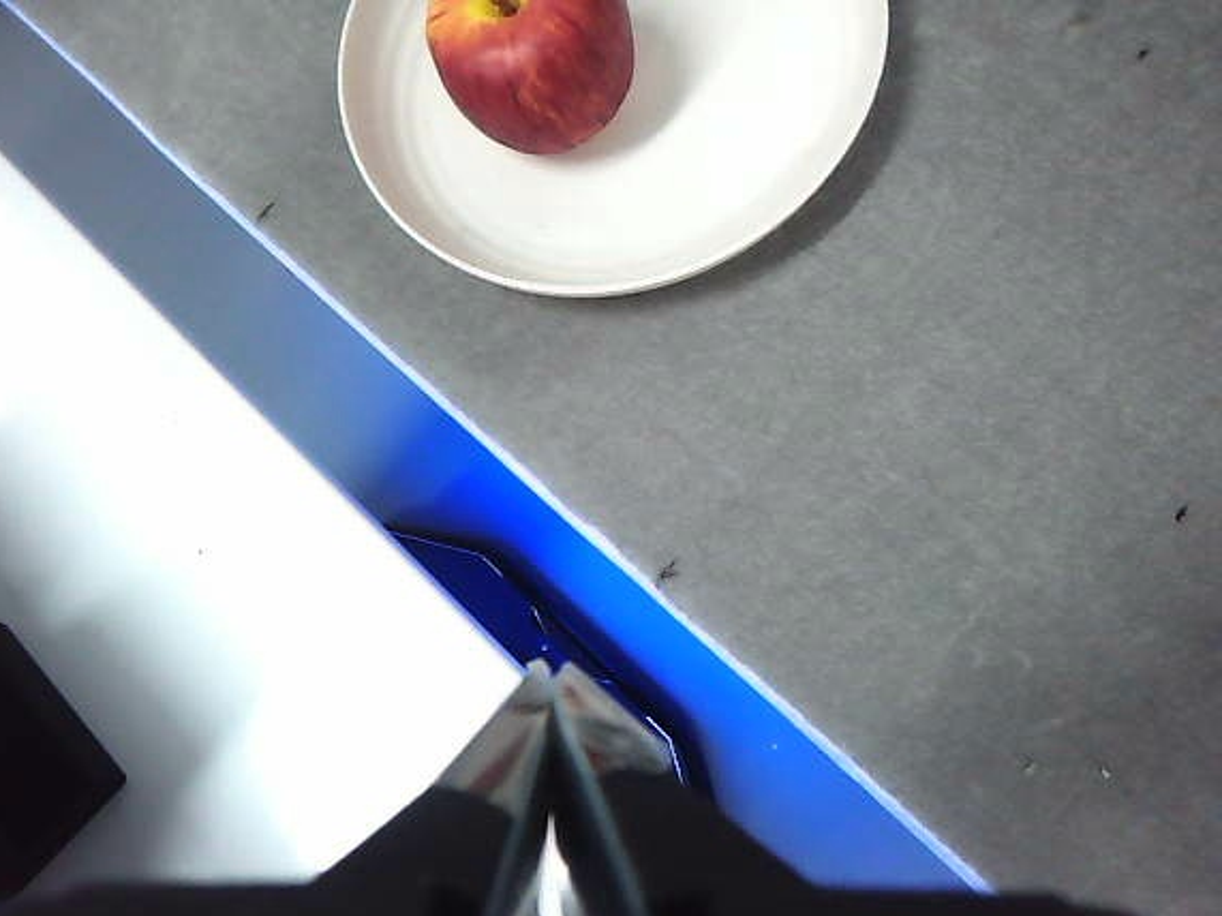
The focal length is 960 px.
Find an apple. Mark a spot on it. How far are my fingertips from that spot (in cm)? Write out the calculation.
Where the fingertips would meet: at (553, 696), depth ≈ 13.4 cm
Apple: at (529, 69), depth ≈ 31.8 cm
Forward = object depth - fingertip depth = 31.8 - 13.4 = 18.4 cm
Right of the fingertips ≈ -0.8 cm
Down from the fingertips ≈ -17.1 cm
Distance = sqrt(forward^2 + right^2 + down^2) = sqrt(18.4^2 + (-0.8)^2 + (-17.1)^2) = 25.1 cm
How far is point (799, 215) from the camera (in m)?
0.352
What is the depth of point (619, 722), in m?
0.116
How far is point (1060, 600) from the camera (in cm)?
30.9
